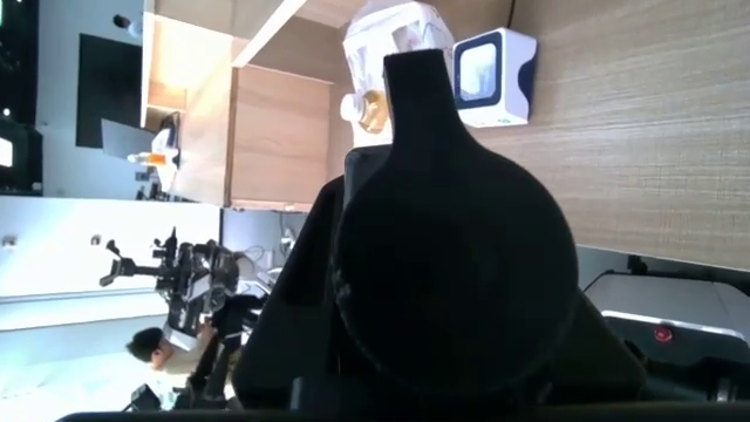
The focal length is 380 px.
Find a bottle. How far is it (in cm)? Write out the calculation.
Location: (363, 107)
Edge pixels: (364, 94), (364, 129)
Span in pixels = 129 - 94 = 35 px
Physical span ≈ 5.3 cm
Distance from the camera = focal length * physical span / span in pixels = 380 * 5.3 / 35 = 57.5 cm
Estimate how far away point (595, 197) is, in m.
0.42
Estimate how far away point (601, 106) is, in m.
0.42
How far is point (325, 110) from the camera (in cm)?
101.2
